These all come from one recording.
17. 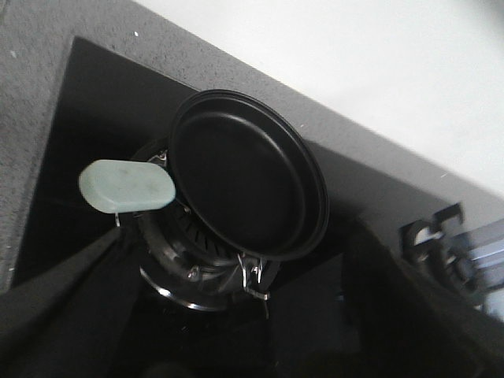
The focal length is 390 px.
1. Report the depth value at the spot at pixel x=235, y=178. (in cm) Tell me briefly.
Close to 34.5 cm.
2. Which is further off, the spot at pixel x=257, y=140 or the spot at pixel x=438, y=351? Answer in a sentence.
The spot at pixel x=257, y=140 lies farther out.
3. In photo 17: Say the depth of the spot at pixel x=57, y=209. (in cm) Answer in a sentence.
It's 30.6 cm away.
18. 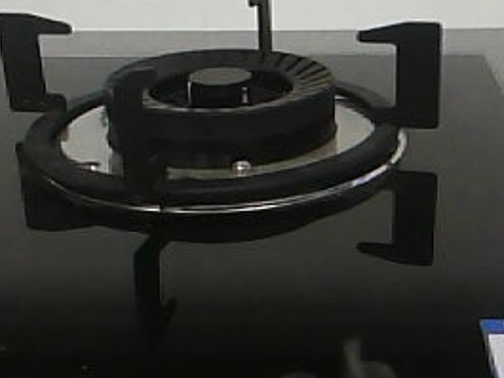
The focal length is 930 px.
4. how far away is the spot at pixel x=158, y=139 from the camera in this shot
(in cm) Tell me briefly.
41.0 cm from the camera.
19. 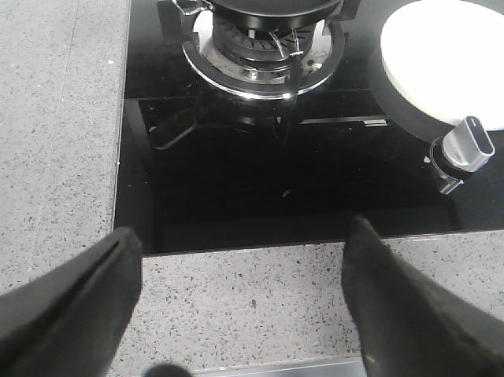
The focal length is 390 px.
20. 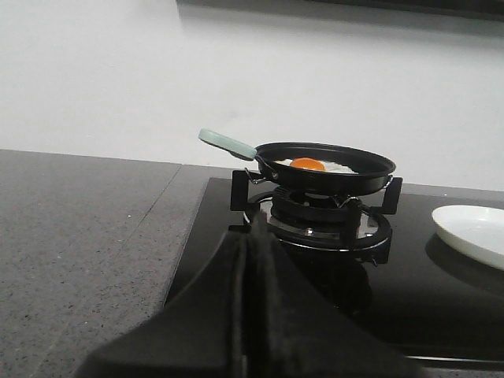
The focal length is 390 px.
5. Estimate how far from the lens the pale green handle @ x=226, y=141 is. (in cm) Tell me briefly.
37.8 cm, roughly.
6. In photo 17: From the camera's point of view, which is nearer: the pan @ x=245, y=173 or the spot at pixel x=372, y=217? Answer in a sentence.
The pan @ x=245, y=173 is nearer the lens.
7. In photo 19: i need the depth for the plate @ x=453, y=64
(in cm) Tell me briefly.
About 42.9 cm.
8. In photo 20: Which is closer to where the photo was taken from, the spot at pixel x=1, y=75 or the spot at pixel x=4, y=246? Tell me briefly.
Closer: the spot at pixel x=4, y=246
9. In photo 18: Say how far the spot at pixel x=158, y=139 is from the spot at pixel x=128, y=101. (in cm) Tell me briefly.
About 2.1 cm, straight-line.
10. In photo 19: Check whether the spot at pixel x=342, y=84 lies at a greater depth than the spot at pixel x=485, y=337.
Yes.
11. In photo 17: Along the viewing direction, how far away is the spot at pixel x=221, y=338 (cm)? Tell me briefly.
Looks like 33.4 cm.
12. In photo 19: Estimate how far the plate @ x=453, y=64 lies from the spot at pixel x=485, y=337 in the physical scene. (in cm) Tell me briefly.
Estimated: 43.2 cm.
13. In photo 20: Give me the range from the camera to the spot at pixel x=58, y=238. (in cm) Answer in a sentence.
The depth is 39.5 cm.
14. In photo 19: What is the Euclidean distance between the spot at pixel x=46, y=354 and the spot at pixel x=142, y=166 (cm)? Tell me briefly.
approx 29.0 cm
